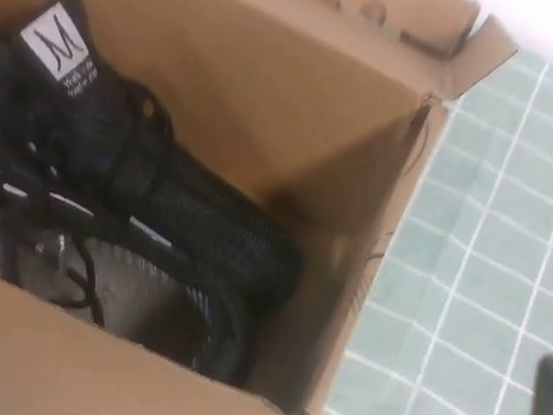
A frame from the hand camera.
Seen from the camera, the shoes at 81,131 lies at a depth of 512 mm.
The direct distance between the shoes at 81,131 and the surface at 441,162 works out to 360 mm.
Measured in 3D, the distance from the surface at 40,184 to the surface at 205,84 is 174 mm.
The camera is separated from the surface at 199,309 by 502 mm.
Given the surface at 441,162 and the surface at 215,214, the farther one from the lens is the surface at 441,162.
For the surface at 205,84 versus the surface at 40,184, the deeper object is the surface at 205,84.
